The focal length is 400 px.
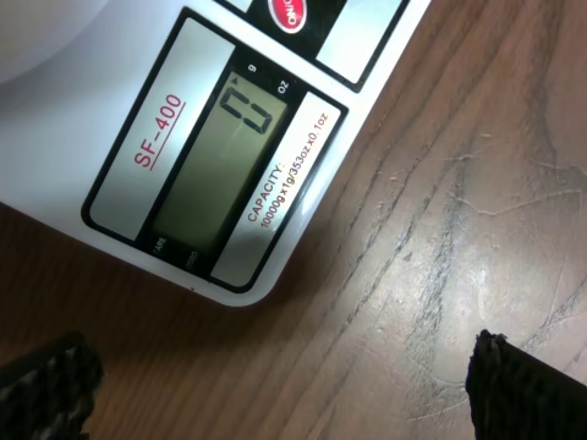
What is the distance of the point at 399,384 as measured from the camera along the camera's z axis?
155 millimetres

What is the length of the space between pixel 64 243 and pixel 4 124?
0.045 m

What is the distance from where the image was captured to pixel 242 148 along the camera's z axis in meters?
0.121

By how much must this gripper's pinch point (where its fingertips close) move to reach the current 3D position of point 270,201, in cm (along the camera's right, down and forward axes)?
(-0.5, -4.0, 3.0)

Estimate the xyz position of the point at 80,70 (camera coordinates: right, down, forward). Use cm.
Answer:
(-5.9, -4.1, 10.8)

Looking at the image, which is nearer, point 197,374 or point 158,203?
point 158,203

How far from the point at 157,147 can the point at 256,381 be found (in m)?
0.093

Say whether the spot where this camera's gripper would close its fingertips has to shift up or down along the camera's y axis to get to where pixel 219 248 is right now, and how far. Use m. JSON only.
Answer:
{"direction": "up", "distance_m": 0.025}

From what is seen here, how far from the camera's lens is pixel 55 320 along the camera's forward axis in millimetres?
138

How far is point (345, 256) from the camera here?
5.78 inches

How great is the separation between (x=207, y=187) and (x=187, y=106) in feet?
0.079

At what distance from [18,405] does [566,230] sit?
18.1cm

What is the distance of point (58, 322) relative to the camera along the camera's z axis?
138 mm

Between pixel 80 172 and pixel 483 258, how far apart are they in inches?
5.63

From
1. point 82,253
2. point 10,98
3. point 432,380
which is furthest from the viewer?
point 432,380

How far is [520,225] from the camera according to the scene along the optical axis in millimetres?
153

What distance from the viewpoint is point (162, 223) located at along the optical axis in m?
0.119

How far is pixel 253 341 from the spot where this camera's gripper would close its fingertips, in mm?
54

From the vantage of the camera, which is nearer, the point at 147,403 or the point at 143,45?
the point at 143,45

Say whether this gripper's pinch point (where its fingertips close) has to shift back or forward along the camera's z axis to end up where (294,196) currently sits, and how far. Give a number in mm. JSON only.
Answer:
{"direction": "forward", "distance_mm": 31}

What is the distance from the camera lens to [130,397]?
144 mm

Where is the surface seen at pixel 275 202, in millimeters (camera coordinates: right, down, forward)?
(-6, -6, 125)

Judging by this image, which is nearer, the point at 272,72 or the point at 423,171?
the point at 272,72

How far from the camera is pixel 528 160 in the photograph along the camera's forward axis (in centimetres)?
15.0

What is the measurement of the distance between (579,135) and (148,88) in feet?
0.508

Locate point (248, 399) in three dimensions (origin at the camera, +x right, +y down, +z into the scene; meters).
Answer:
(-0.017, 0.068, 0.149)

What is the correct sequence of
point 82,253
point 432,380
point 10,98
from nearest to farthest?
1. point 10,98
2. point 82,253
3. point 432,380
